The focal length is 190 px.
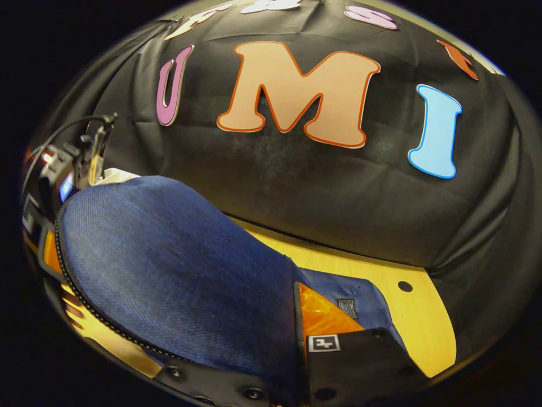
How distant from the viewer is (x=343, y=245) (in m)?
0.474

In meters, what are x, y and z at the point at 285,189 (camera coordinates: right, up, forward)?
(0.036, 0.041, 0.452)

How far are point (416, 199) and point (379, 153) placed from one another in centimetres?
17.3

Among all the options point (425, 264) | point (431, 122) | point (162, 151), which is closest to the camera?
point (431, 122)

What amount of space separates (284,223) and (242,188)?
0.159 meters

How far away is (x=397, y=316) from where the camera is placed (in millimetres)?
248

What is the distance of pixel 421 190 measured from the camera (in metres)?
0.345

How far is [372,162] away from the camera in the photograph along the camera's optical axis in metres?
0.365

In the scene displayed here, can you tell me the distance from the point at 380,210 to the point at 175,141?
643 millimetres

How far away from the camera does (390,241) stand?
419 millimetres

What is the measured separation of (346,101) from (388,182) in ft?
0.794

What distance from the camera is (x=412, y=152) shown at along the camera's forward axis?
0.324 metres

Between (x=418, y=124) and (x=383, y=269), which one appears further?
(x=383, y=269)

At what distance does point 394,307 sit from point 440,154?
0.454 metres

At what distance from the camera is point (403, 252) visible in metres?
0.419

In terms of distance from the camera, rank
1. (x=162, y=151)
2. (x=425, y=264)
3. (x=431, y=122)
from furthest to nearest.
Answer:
(x=162, y=151)
(x=425, y=264)
(x=431, y=122)

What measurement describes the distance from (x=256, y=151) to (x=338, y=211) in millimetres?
267

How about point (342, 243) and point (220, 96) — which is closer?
point (220, 96)

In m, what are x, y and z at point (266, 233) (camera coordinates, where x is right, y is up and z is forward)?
(-0.016, -0.104, 0.543)

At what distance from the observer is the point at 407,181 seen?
1.156 feet

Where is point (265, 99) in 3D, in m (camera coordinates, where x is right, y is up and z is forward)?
(-0.020, 0.272, 0.354)

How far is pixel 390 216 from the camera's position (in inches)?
15.55

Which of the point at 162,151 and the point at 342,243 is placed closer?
the point at 342,243
